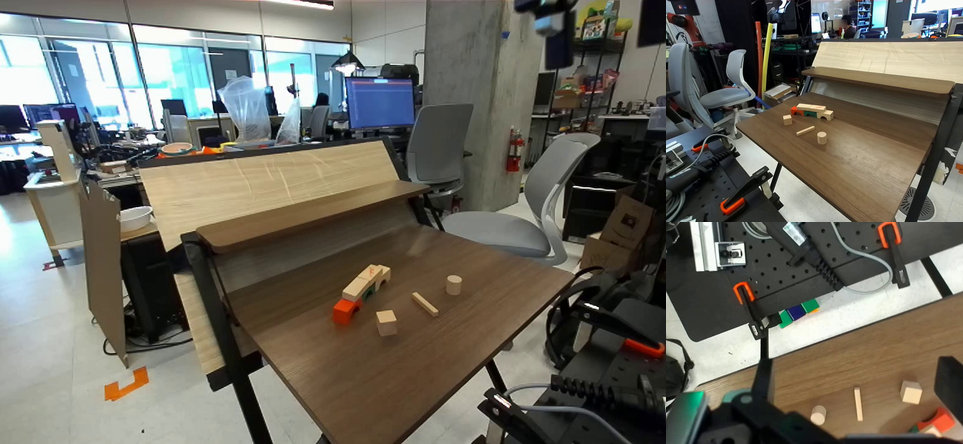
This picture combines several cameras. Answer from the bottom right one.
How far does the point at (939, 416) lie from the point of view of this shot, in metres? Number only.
0.564
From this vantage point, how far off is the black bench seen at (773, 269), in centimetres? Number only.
53.3
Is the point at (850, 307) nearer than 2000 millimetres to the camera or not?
Yes.
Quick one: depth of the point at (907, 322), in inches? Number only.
21.7
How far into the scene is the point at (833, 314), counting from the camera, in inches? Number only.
47.5
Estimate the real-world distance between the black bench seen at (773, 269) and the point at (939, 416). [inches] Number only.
16.1
